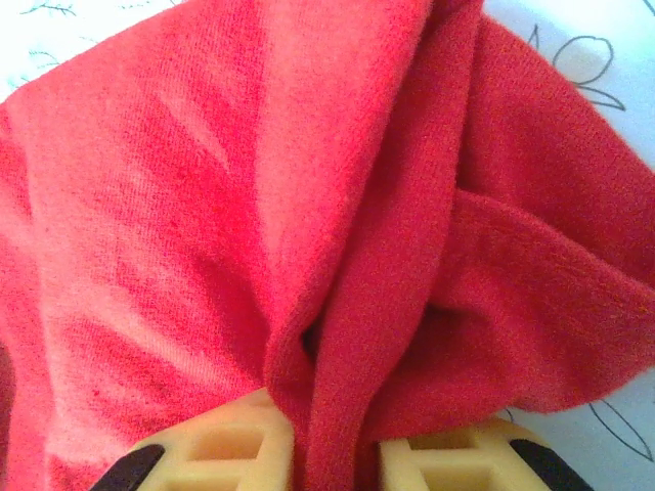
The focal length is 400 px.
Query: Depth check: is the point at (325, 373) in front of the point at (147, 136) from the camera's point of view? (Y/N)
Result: Y
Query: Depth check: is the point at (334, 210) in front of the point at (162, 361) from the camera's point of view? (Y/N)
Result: Y
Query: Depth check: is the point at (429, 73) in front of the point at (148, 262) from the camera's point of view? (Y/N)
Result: Y
